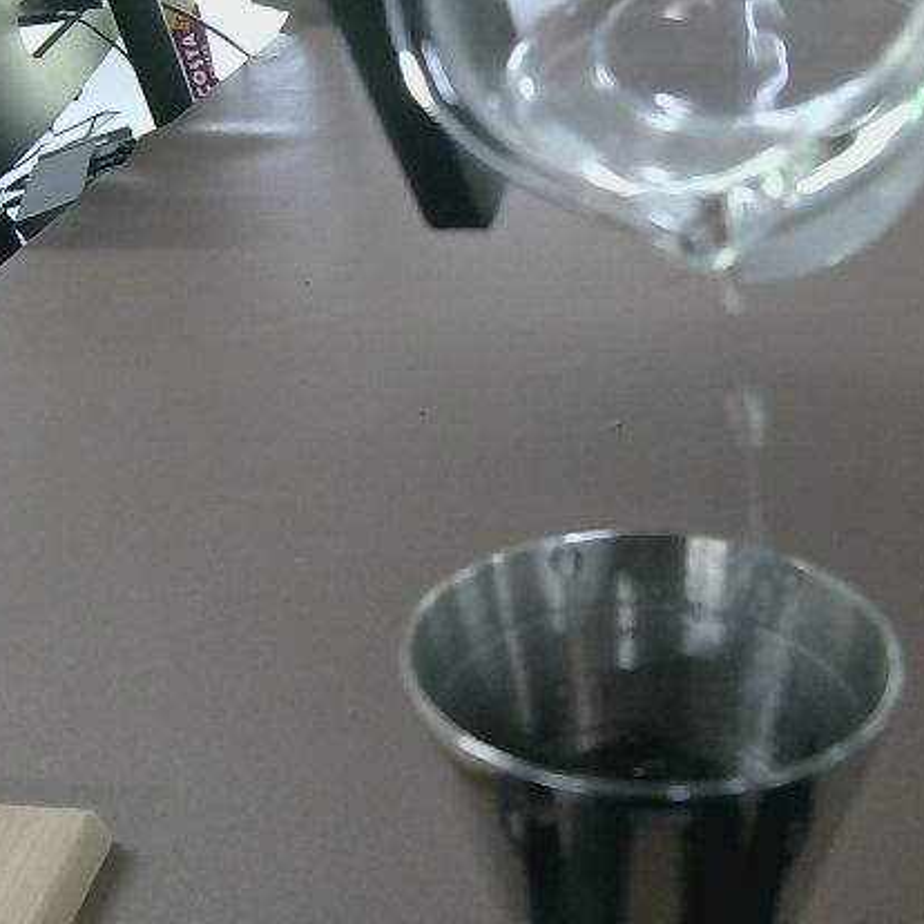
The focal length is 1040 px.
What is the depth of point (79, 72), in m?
0.93
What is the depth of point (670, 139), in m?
0.10
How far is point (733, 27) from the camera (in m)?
0.10
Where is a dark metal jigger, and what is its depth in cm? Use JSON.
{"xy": [655, 726], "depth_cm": 12.2}
